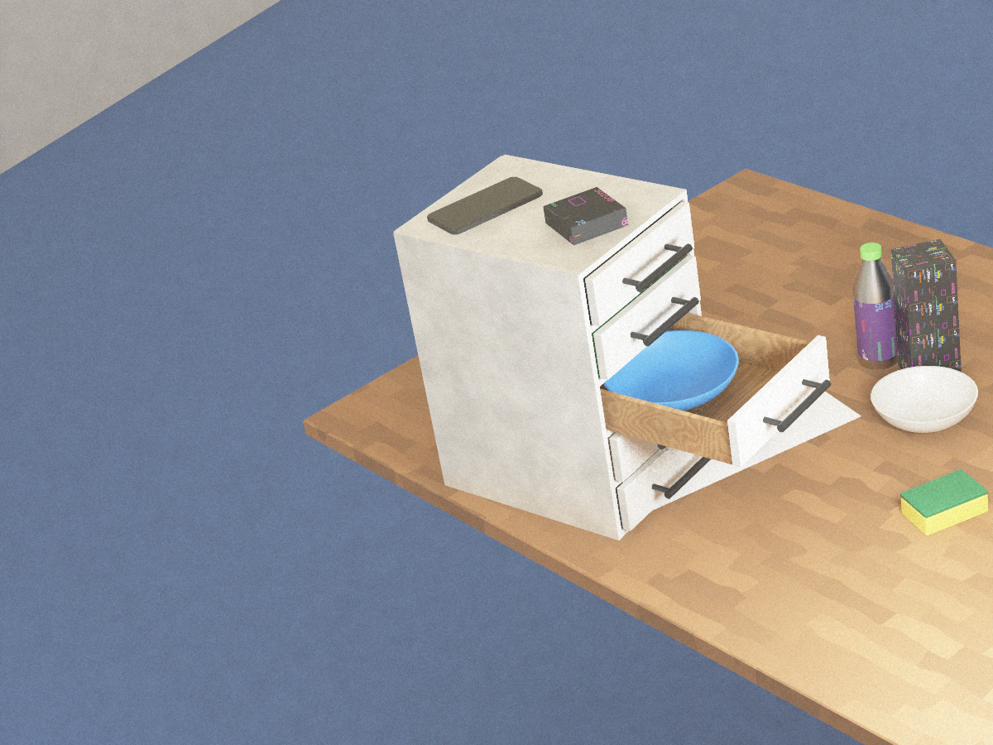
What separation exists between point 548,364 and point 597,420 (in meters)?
0.098

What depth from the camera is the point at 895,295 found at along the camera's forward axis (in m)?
3.004

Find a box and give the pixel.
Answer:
(585, 215)

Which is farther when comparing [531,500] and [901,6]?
[901,6]

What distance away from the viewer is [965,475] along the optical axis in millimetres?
2758

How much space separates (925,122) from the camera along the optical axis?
5682mm

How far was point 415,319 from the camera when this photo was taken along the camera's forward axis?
112.02 inches

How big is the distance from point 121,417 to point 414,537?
0.983 metres

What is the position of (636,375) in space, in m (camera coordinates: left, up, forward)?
(-0.190, -0.004, 2.817)

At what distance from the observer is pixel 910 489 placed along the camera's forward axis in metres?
2.750

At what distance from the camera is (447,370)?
2858 millimetres

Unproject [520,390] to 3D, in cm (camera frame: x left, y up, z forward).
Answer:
(-3.2, -2.4, 278.3)

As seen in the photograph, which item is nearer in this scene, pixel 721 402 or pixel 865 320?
pixel 721 402

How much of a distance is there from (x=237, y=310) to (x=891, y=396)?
8.866 feet

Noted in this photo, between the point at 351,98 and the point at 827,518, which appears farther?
the point at 351,98

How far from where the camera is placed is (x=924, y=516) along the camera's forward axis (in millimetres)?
2701

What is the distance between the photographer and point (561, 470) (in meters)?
2.814

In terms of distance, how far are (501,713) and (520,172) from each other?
52.48 inches

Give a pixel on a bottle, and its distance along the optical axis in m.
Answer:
(875, 311), 3.025 m
